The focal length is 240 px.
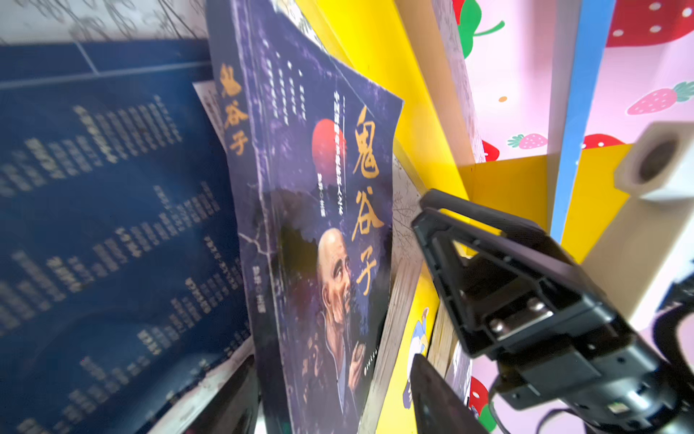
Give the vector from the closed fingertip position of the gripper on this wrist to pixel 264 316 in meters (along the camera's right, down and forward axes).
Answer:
(-0.026, -0.021, -0.005)

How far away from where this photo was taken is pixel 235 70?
8.1 cm

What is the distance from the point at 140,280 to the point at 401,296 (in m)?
0.189

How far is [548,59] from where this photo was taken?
19.24 inches

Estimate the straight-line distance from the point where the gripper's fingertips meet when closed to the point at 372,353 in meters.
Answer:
0.106

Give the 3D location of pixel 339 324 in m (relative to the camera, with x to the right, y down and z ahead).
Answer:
(0.001, 0.051, 0.137)

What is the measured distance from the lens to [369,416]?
18.5 centimetres

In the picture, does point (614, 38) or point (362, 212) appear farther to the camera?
point (614, 38)

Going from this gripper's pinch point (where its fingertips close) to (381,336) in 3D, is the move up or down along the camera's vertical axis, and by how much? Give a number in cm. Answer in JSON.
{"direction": "down", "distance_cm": 3.5}

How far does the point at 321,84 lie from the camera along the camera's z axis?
121mm

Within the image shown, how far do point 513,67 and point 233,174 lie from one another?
0.671 meters

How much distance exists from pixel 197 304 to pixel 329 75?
0.121 meters

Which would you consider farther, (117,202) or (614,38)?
(614,38)

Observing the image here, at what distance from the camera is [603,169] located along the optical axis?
405 millimetres

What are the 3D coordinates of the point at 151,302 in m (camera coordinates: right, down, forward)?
(-0.067, 0.025, 0.087)

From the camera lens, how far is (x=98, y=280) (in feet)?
0.252

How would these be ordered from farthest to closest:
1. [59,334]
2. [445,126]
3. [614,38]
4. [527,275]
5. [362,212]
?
[614,38]
[445,126]
[362,212]
[527,275]
[59,334]

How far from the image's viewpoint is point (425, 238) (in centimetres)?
14.4

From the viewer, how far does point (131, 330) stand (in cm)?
8.3

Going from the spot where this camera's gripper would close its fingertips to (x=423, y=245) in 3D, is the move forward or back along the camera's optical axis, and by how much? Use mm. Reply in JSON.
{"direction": "forward", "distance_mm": 50}

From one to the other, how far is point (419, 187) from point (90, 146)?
0.290 metres

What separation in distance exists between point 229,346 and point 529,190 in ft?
1.735

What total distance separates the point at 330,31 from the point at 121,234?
0.517ft

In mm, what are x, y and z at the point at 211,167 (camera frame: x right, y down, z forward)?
(-53, -24, 103)

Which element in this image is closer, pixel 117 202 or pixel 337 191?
pixel 117 202

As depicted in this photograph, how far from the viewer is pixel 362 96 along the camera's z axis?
6.25 inches

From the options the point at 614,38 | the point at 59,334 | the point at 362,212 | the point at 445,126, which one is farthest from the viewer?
the point at 614,38
